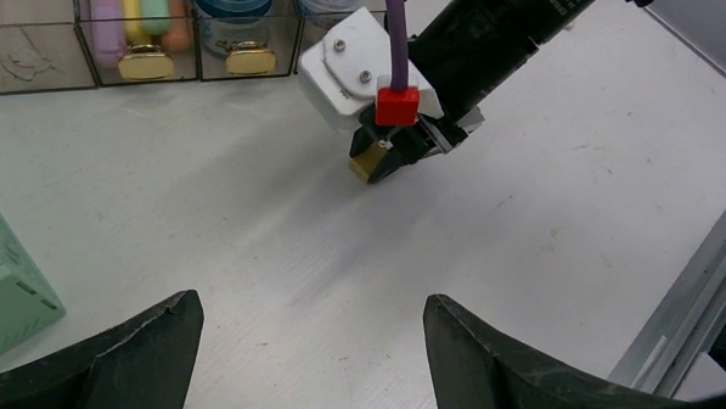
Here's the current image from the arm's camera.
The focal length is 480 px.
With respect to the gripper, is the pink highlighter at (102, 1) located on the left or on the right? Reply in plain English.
The lateral correction needed for the pink highlighter at (102, 1) is to the left.

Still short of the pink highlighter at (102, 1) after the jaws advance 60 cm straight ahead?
No

